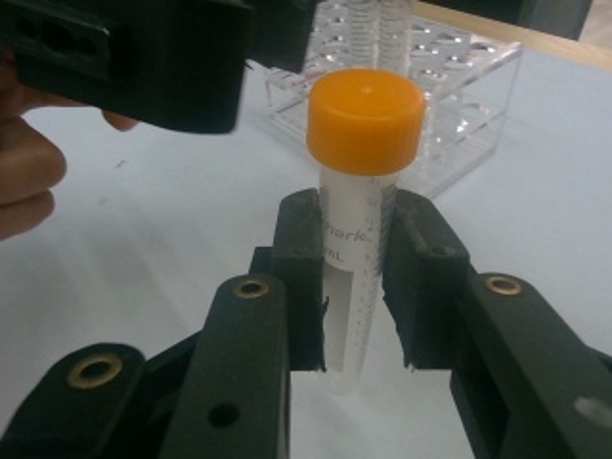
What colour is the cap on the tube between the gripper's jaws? Orange
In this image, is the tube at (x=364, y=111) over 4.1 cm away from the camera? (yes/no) Yes.
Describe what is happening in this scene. A dark gripper's jaws are around a capped plastic tube above a pale surface. A clear rack stands behind it. Part of a hand and another dark device show at the upper left.
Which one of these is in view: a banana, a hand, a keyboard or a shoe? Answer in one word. Hand
